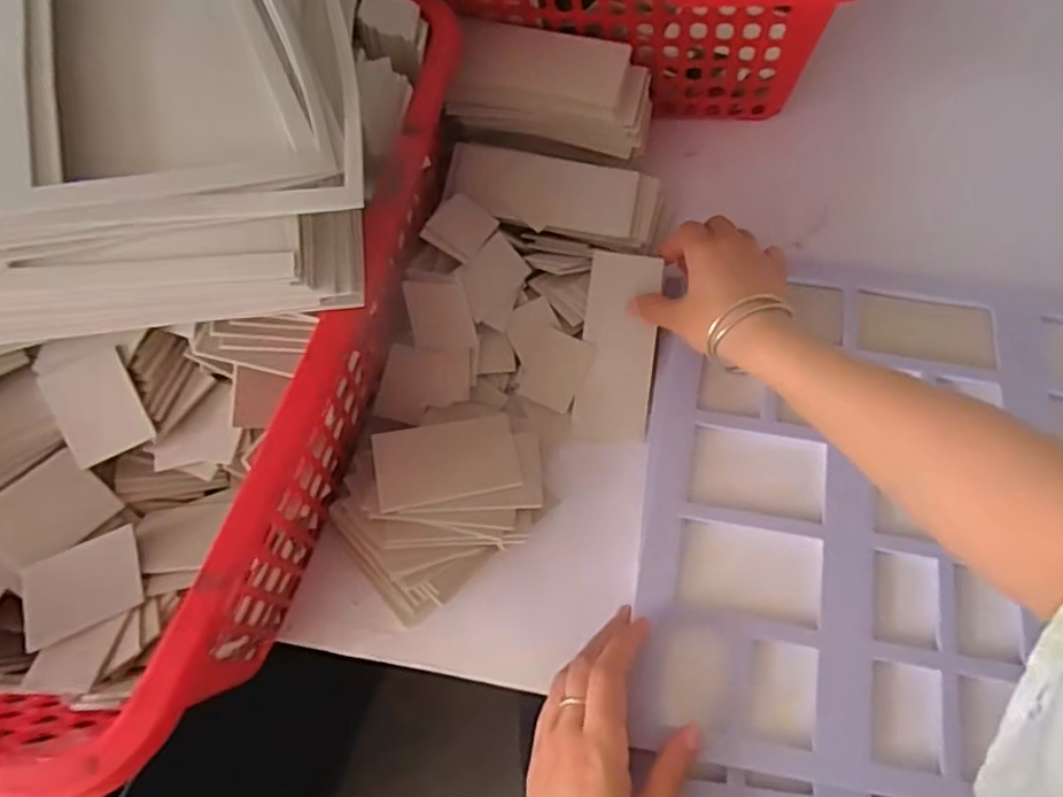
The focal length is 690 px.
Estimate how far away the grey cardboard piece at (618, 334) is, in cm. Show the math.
Endpoints: (631, 254), (606, 441)
Actual size: about 13.9 cm
Apparent size = sqrt((631 - 606)^2 + (441 - 254)^2) = 189 px
Distance = focal length * actual size / apparent size = 690 * 13.9 / 189 = 50.7 cm
